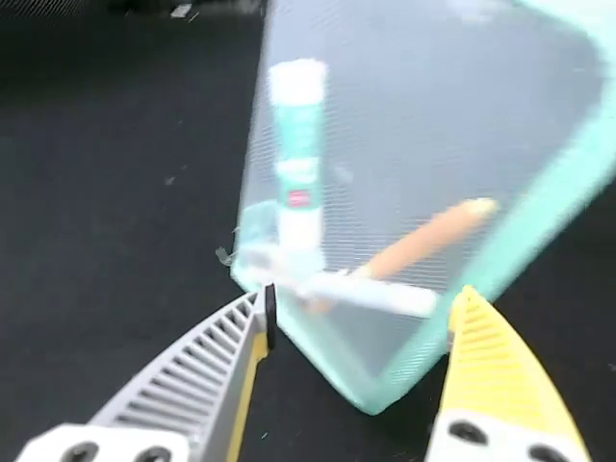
quick check: the point at 570,405 or the point at 179,440 closer to cam? Use a full sentence. Between the point at 570,405 and the point at 179,440, the one more in the foreground is the point at 179,440.
How much greater is the camera distance to the point at 567,245 than to the point at 108,328 (centimetres)? Use a full sentence. Behind the point at 108,328, at a greater camera distance, sits the point at 567,245, by 7.0 centimeters.
Less than 4 centimeters from the camera: is that where the point at 477,380 is? no
distance camera the point at 107,196
Measure in centimetres. Use a full sentence. The point at 107,196 is at a depth of 30.5 centimeters.
I'd like to know the distance between the point at 567,245 and the point at 179,440. Measure in centimetres. Use a full sentence. The point at 567,245 and the point at 179,440 sit about 33.6 centimeters from each other.
